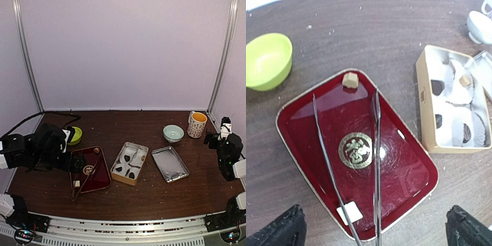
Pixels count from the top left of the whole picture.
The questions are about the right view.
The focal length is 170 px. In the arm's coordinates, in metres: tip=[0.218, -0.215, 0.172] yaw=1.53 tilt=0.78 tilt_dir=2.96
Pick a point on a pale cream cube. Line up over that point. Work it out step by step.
Pale cream cube: at (350, 212)
Spot straight below the gripper: (361, 199)
Error right in the image ≈ -0.015 m
Error up in the image ≈ -0.019 m
Image right, in the arm's axes = (cos(yaw), sin(yaw)) = (cos(1.53), sin(1.53)) = (0.041, 0.999)
Image up, in the arm's axes = (-sin(yaw), cos(yaw)) = (-0.999, 0.041)
Move = error right * image right + error up * image up = -0.015 * (0.041, 0.999) + (-0.019) * (-0.999, 0.041) = (0.018, -0.016) m
Target = tip + move = (0.218, -0.215) + (0.018, -0.016) = (0.236, -0.231) m
Length of the move = sqrt(0.018^2 + (-0.016)^2) = 0.024 m
Lined up before the move (within 0.02 m)? 0.024 >= 0.02, so no
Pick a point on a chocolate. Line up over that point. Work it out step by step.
Chocolate: at (437, 87)
Spot straight below the gripper: (361, 199)
Error right in the image ≈ 0.130 m
Error up in the image ≈ 0.189 m
Image right, in the arm's axes = (cos(yaw), sin(yaw)) = (cos(1.53), sin(1.53)) = (0.041, 0.999)
Image up, in the arm's axes = (-sin(yaw), cos(yaw)) = (-0.999, 0.041)
Move = error right * image right + error up * image up = 0.130 * (0.041, 0.999) + 0.189 * (-0.999, 0.041) = (-0.183, 0.138) m
Target = tip + move = (0.218, -0.215) + (-0.183, 0.138) = (0.035, -0.077) m
Length of the move = sqrt((-0.183)^2 + 0.138^2) = 0.229 m
Lined up before the move (within 0.02 m)? 0.229 >= 0.02, so no
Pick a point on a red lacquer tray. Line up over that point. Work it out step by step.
Red lacquer tray: at (308, 133)
Spot straight below the gripper: (361, 199)
Error right in the image ≈ -0.086 m
Error up in the image ≈ 0.096 m
Image right, in the arm's axes = (cos(yaw), sin(yaw)) = (cos(1.53), sin(1.53)) = (0.041, 0.999)
Image up, in the arm's axes = (-sin(yaw), cos(yaw)) = (-0.999, 0.041)
Move = error right * image right + error up * image up = -0.086 * (0.041, 0.999) + 0.096 * (-0.999, 0.041) = (-0.099, -0.082) m
Target = tip + move = (0.218, -0.215) + (-0.099, -0.082) = (0.119, -0.297) m
Length of the move = sqrt((-0.099)^2 + (-0.082)^2) = 0.129 m
Lined up before the move (within 0.02 m)? 0.129 >= 0.02, so no
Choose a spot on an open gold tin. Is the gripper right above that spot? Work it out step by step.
Open gold tin: at (424, 110)
Spot straight below the gripper: (361, 199)
Error right in the image ≈ 0.098 m
Error up in the image ≈ 0.140 m
Image right, in the arm's axes = (cos(yaw), sin(yaw)) = (cos(1.53), sin(1.53)) = (0.041, 0.999)
Image up, in the arm's axes = (-sin(yaw), cos(yaw)) = (-0.999, 0.041)
Move = error right * image right + error up * image up = 0.098 * (0.041, 0.999) + 0.140 * (-0.999, 0.041) = (-0.136, 0.104) m
Target = tip + move = (0.218, -0.215) + (-0.136, 0.104) = (0.082, -0.111) m
Length of the move = sqrt((-0.136)^2 + 0.104^2) = 0.171 m
Lined up (within 0.02 m)? 0.171 >= 0.02, so no
